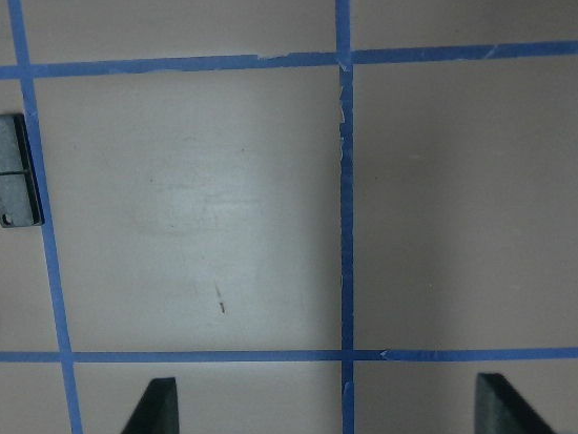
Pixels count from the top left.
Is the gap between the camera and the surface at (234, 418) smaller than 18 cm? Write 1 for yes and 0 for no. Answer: 0
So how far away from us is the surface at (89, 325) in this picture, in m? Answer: 0.413 m
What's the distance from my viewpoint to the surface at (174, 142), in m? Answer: 0.372 m
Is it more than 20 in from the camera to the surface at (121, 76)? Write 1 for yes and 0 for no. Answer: 0
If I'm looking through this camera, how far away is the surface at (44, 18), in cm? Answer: 35.4 cm
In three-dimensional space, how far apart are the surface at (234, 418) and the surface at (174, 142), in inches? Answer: 9.6 in
